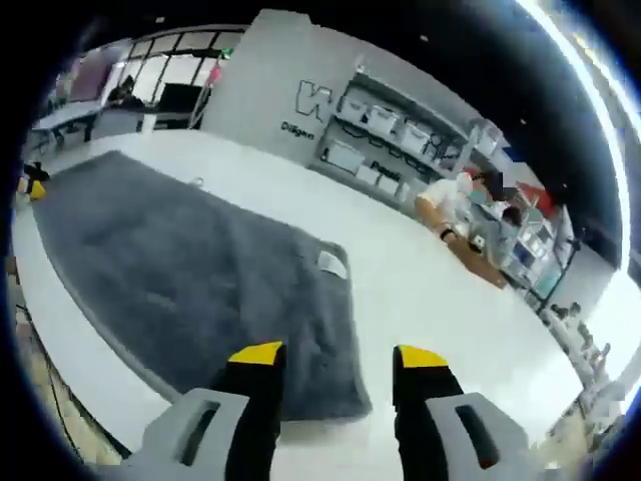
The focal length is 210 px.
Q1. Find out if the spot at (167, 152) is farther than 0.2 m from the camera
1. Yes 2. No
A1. 1

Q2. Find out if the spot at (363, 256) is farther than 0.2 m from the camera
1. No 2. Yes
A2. 2

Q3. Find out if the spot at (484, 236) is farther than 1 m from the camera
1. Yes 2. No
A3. 1

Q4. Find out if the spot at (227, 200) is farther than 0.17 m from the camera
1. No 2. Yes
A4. 2

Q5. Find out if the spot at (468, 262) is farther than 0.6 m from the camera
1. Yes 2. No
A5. 1

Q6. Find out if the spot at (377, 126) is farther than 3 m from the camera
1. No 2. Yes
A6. 1

